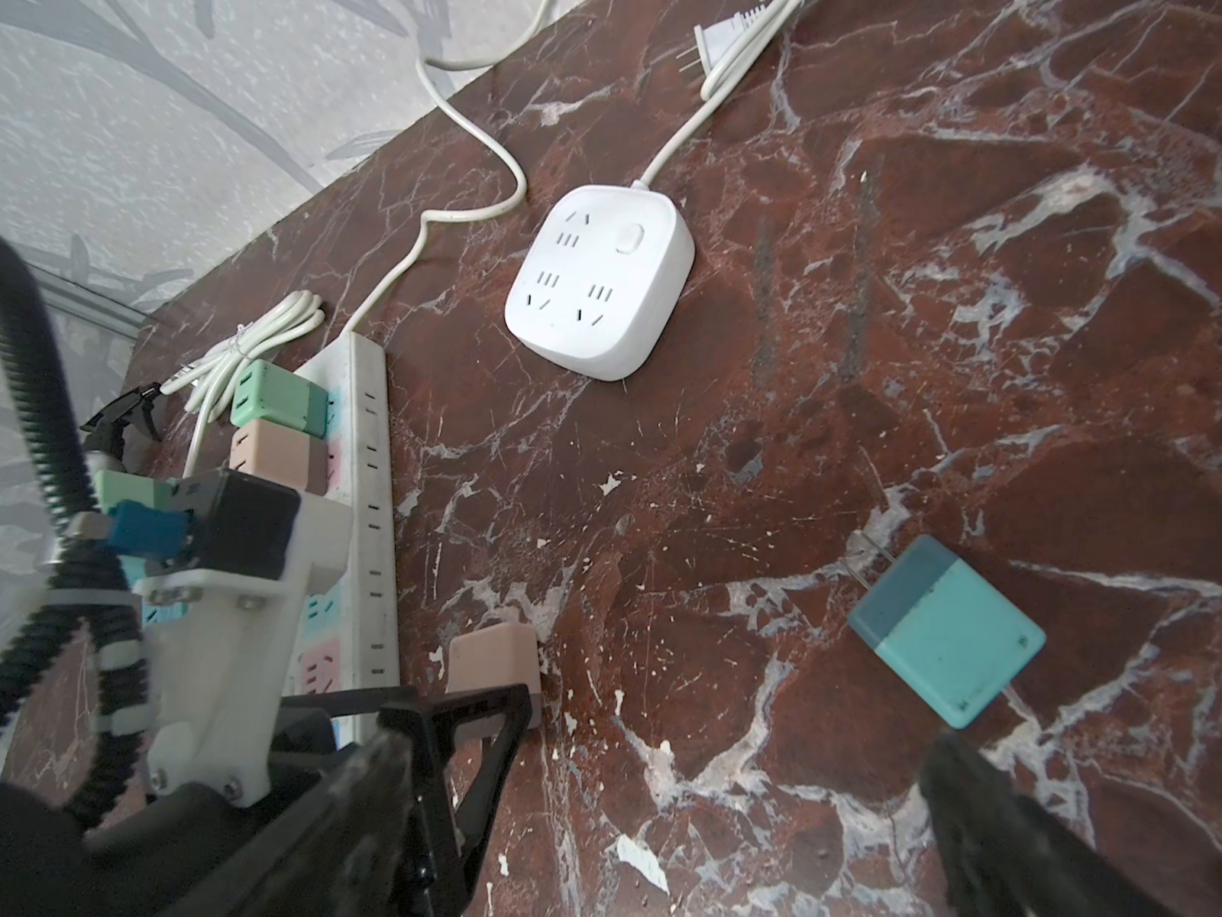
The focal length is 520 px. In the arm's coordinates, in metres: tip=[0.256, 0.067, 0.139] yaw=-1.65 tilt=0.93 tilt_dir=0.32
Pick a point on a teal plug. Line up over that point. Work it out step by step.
Teal plug: pixel (940, 625)
Spot straight below the gripper: (809, 710)
Gap right in the image ≈ 0.052 m
Gap up in the image ≈ 0.025 m
Image right, in the arm's axes = (cos(yaw), sin(yaw)) = (cos(-1.65), sin(-1.65)) = (-0.079, -0.997)
Image up, in the arm's axes = (-sin(yaw), cos(yaw)) = (0.997, -0.079)
Move = gap right × image right + gap up × image up = 0.052 × (-0.079, -0.997) + 0.025 × (0.997, -0.079) = (0.021, -0.054) m
New position = tip + move = (0.256, 0.067) + (0.021, -0.054) = (0.277, 0.013) m
Distance to move = √(0.021² + (-0.054)²) = 0.058 m
Lined up before the move (within 0.02 m)? 0.058 ≥ 0.02, so no
